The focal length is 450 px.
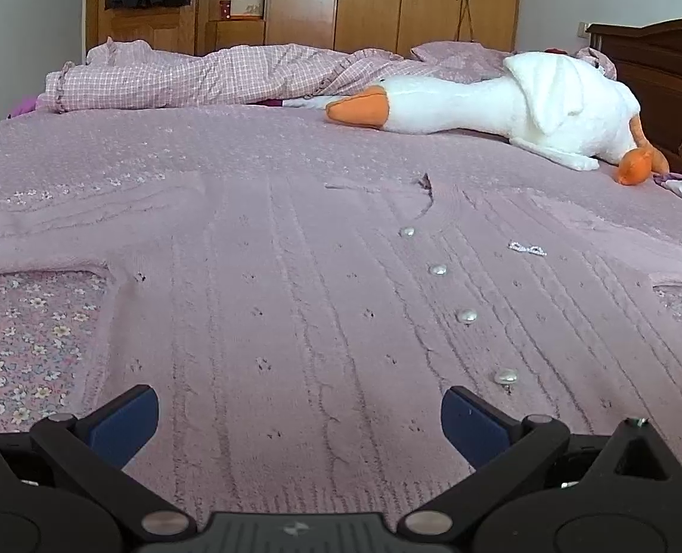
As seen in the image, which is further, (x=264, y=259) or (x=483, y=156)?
(x=483, y=156)

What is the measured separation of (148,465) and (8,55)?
114.40 inches

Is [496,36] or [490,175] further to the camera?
[496,36]

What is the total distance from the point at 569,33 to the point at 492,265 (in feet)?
8.031

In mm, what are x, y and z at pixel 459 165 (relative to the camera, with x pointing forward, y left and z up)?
(693, -192, 178)

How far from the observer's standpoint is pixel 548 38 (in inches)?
88.54

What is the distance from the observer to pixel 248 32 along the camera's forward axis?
260.6cm

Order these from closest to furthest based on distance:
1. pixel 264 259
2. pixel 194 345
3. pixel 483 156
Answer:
pixel 194 345 → pixel 264 259 → pixel 483 156

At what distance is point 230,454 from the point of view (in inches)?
7.29

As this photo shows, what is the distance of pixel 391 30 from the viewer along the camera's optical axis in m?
2.575

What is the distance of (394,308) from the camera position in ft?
1.007

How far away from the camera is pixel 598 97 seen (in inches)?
36.93

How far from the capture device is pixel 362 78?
106.9 centimetres

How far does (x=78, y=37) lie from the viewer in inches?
105.62

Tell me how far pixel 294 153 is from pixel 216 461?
1.731 ft

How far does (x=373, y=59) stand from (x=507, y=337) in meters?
1.001

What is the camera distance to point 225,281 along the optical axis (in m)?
0.313

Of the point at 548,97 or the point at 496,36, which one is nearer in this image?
the point at 548,97

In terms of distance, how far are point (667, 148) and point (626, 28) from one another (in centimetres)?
72.2

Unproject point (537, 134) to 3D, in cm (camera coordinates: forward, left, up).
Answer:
(94.2, -46.0, 32.9)

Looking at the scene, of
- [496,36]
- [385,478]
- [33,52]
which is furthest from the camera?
[496,36]

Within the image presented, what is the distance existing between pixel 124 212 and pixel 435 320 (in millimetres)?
308

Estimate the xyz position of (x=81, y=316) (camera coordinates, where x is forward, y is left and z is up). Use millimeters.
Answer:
(256, 167, -25)
